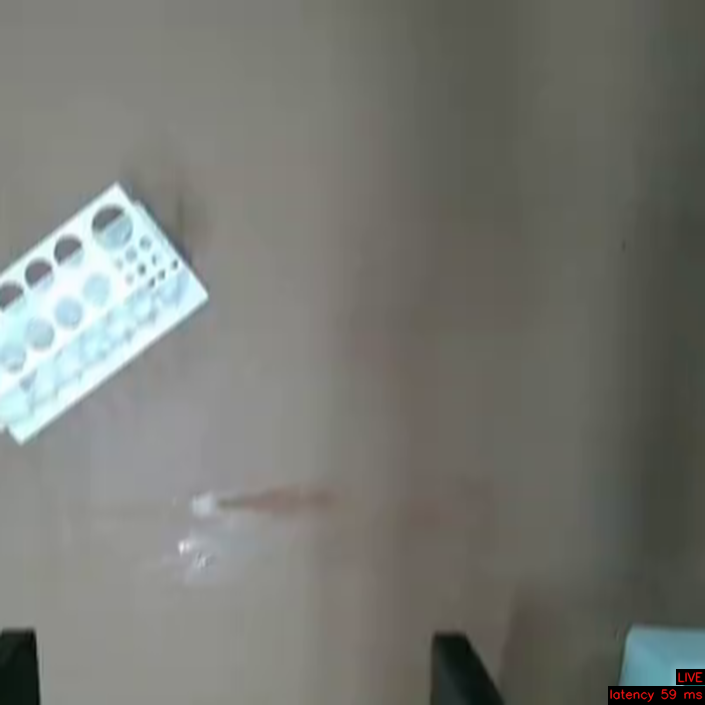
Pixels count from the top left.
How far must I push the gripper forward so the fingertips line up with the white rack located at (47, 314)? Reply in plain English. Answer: Roughly 35.7 centimetres ahead of the tips.
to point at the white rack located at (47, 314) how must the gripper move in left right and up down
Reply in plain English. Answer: 16.8 centimetres to the left and 8.9 centimetres up should do it.
